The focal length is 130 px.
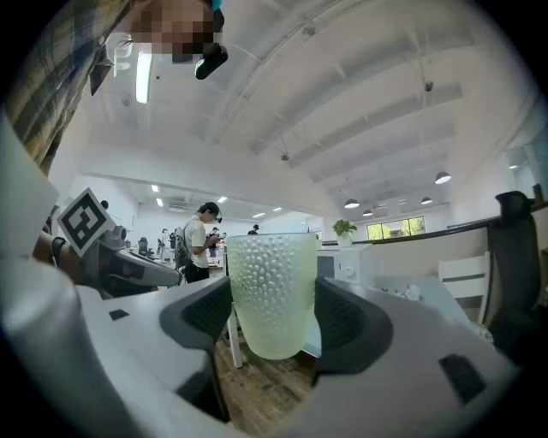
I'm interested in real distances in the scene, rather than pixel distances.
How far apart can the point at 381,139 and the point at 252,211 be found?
5589 mm

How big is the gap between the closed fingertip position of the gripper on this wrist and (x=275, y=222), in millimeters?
6083

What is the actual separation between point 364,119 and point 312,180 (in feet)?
9.98

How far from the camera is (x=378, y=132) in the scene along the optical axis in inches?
97.34

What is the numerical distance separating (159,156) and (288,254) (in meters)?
3.48

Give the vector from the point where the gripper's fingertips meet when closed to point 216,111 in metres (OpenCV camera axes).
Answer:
(-1.131, -2.087, 1.863)

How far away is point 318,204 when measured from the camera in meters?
5.34

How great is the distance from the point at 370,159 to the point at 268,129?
324.3 centimetres

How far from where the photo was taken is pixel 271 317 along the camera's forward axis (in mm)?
73

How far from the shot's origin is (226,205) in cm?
553.9

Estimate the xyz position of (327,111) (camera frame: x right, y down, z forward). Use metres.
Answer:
(1.166, -2.322, 2.277)

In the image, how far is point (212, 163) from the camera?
2875mm

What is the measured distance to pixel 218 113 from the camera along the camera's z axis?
2011 millimetres

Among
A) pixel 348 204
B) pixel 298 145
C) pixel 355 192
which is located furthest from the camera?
pixel 355 192

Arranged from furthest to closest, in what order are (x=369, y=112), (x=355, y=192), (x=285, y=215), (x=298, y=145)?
(x=285, y=215)
(x=355, y=192)
(x=298, y=145)
(x=369, y=112)

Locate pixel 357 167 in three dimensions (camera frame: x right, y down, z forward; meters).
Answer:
(2.718, -1.614, 3.675)

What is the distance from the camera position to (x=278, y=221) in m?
6.19

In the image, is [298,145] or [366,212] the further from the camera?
[366,212]

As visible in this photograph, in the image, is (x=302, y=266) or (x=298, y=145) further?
(x=298, y=145)

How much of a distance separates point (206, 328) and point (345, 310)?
2.96 inches

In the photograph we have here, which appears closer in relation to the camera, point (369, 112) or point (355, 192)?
point (369, 112)

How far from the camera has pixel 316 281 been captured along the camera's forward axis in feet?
0.28

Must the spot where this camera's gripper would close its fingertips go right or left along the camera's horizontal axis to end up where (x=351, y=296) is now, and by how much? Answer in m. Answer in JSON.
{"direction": "right", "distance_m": 0.048}

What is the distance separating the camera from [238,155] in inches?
129.86

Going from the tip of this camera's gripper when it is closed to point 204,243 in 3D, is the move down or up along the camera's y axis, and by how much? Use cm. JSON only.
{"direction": "down", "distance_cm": 21.1}

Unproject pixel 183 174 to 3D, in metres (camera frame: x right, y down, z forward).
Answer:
(-2.021, -0.935, 2.439)

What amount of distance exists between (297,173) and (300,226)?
258.3 centimetres
